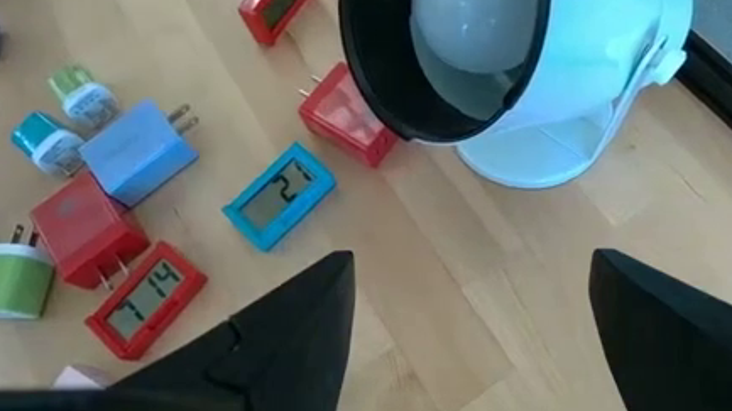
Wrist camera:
How should the gripper move laterally to line up with the red block at x=93, y=235: to the right or to the left?
Answer:
left
What 3D move in camera directions (left/right, up/down, forward/back) takes the red block at x=93, y=235 to the position of the blue block at x=134, y=156? Answer in inches. A rough figure will do.
Answer:
right: 1in / up: 2in / forward: 1in
